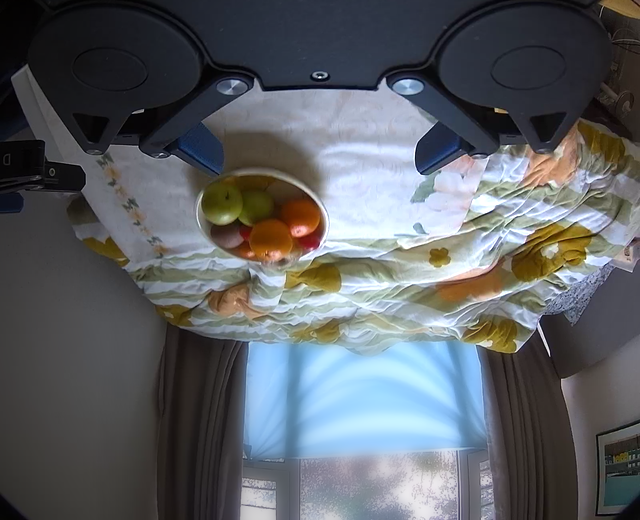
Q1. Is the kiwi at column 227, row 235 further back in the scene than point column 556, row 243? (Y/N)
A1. N

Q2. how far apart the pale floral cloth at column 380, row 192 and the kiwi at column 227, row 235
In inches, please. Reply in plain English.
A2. The straight-line distance between the pale floral cloth at column 380, row 192 and the kiwi at column 227, row 235 is 9.2 inches.

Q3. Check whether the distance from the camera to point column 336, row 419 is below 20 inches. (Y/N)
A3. N

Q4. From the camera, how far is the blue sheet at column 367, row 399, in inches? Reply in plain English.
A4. The distance between the lens and the blue sheet at column 367, row 399 is 55.3 inches.

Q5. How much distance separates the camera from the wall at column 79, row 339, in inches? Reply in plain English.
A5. Along the camera's viewing axis, the wall at column 79, row 339 is 29.8 inches out.

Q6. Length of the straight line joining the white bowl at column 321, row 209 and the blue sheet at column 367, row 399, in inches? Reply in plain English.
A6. The distance separating the white bowl at column 321, row 209 and the blue sheet at column 367, row 399 is roughly 53.4 inches.

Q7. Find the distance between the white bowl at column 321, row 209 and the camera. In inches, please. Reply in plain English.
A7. The camera sees the white bowl at column 321, row 209 at a depth of 15.9 inches.

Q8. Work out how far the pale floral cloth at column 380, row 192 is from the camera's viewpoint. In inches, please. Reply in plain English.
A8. Measured from the camera, the pale floral cloth at column 380, row 192 is 16.7 inches away.

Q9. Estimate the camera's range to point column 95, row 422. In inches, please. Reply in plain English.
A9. The picture puts point column 95, row 422 at a depth of 28.1 inches.

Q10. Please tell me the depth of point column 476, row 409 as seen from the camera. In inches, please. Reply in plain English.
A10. Point column 476, row 409 is at a depth of 50.0 inches.

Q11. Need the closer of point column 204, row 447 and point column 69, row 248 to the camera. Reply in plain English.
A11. Looking at point column 204, row 447 and point column 69, row 248, the camera sits closer to point column 69, row 248.

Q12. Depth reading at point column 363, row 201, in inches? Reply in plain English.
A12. The z-distance from the camera to point column 363, row 201 is 17.3 inches.

